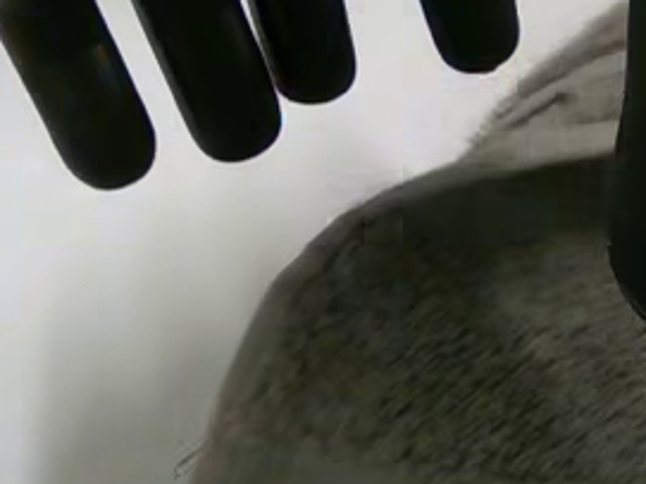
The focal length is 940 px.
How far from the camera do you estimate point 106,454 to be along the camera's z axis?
0.198m

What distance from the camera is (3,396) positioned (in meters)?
0.222

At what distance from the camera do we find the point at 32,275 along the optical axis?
0.264 m

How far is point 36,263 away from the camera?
0.268 metres

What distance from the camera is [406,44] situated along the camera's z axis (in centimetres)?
33.3
